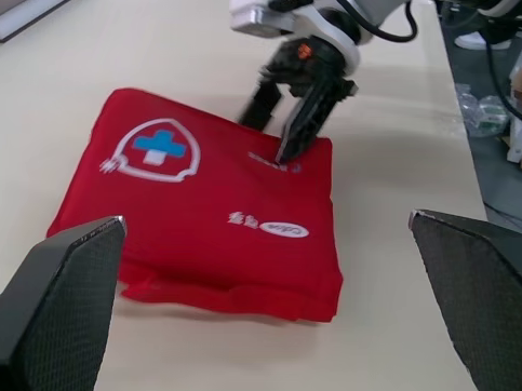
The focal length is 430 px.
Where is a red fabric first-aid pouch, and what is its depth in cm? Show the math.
Pixel: (230, 228)
Endpoints: (72, 178), (334, 246)
Span in the image = √((334 − 72)² + (246 − 178)²) = 271 px
Real span ≈ 16.3 cm
Distance = focal length × real span / span in the image = 430 × 16.3 / 271 = 25.9 cm
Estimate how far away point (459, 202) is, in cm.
33.7
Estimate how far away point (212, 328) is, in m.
0.258
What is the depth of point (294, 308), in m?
0.242
